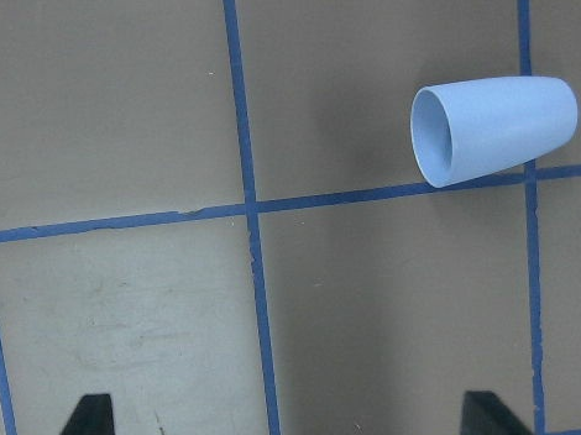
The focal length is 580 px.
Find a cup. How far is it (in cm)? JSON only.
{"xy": [477, 127], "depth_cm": 41.7}
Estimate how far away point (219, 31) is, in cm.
48.2
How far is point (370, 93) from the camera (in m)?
0.488
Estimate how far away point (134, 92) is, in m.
0.489
